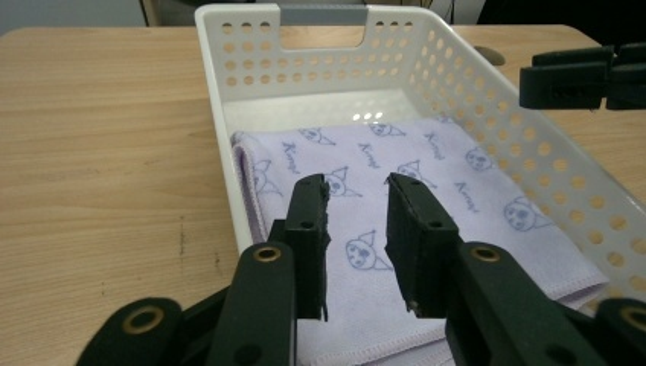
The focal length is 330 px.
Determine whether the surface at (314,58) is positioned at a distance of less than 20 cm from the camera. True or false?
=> false
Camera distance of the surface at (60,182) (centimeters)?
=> 22.8
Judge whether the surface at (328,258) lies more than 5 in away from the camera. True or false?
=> true
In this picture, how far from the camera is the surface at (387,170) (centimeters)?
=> 24.1
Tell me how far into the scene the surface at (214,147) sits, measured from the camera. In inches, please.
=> 10.6
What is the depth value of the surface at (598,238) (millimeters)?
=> 195
